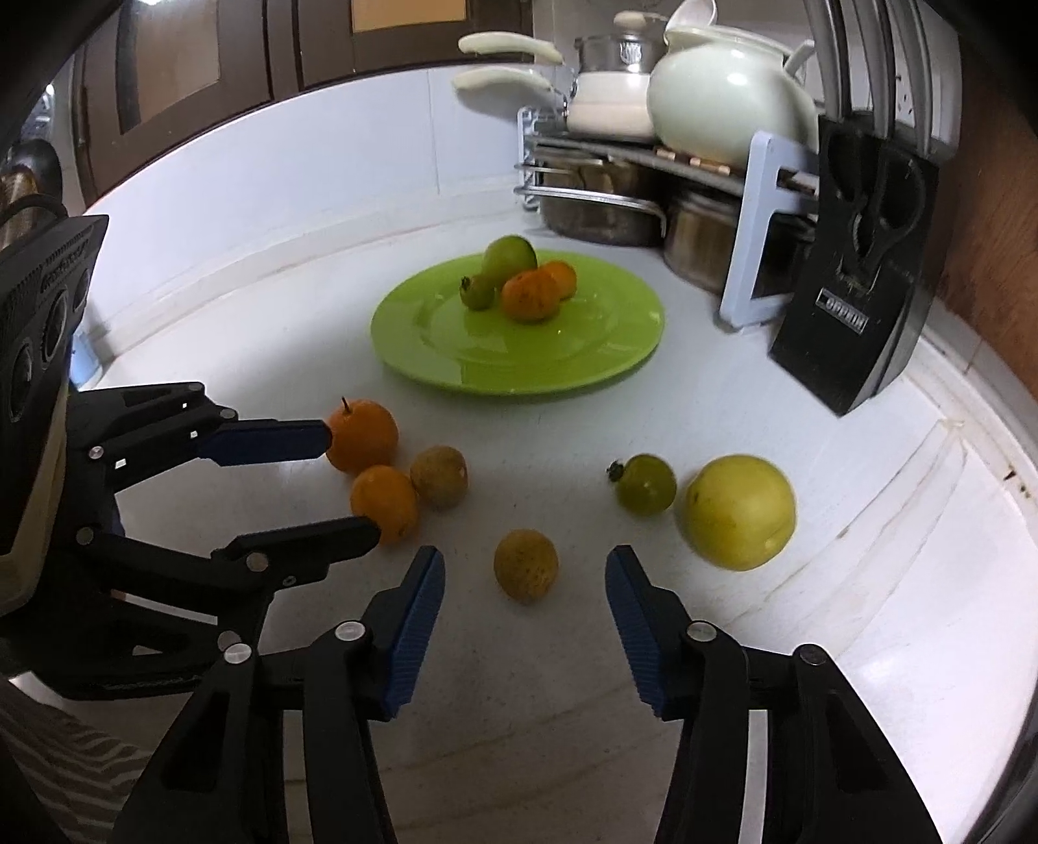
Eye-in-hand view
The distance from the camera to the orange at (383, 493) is 17cm.
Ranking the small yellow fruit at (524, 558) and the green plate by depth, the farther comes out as the green plate.
